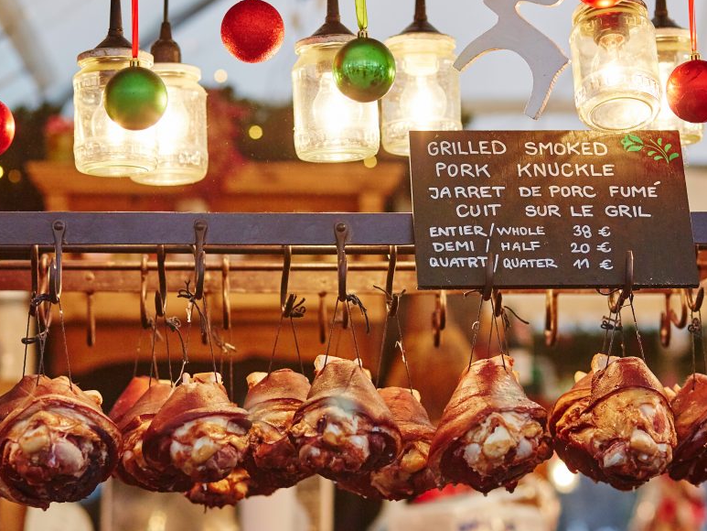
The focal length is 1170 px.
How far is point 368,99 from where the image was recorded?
232cm

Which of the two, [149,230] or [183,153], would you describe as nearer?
[149,230]

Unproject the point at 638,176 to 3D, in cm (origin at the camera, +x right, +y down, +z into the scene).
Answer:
(58, -18, 239)

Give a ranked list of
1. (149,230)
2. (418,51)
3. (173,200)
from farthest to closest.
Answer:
(173,200)
(418,51)
(149,230)

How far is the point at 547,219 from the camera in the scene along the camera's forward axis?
2327 mm

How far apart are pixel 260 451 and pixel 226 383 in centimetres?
184

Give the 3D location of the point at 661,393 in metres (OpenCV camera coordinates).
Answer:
(0.62, 0.26, 2.35)

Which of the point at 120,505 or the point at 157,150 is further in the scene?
the point at 120,505

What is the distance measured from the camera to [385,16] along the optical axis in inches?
164

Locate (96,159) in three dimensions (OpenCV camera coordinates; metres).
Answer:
(-0.57, -0.23, 2.57)

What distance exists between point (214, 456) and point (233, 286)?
0.74 meters

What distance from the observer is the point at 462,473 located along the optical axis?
235 cm

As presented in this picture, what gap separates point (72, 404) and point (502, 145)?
100 cm

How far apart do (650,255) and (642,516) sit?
3856 millimetres

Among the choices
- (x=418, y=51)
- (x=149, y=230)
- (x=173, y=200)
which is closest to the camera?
(x=149, y=230)

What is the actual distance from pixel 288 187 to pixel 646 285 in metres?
1.86

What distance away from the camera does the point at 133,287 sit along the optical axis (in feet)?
9.56

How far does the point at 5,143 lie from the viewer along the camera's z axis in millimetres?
2456

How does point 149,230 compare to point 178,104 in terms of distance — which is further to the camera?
point 178,104

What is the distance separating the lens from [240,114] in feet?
12.8

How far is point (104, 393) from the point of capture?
13.0ft

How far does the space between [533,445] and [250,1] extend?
1107 mm

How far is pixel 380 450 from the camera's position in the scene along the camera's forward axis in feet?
7.52
